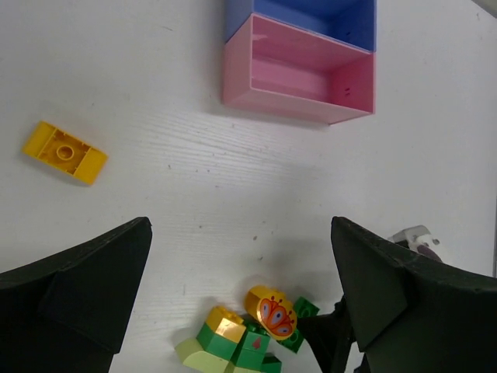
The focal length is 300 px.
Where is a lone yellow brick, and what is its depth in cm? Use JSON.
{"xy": [64, 152], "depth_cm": 26.6}
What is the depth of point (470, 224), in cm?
58.7
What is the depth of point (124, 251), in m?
0.122
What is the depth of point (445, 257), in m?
0.274
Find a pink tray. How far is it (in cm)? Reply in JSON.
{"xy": [299, 74], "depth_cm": 39.6}
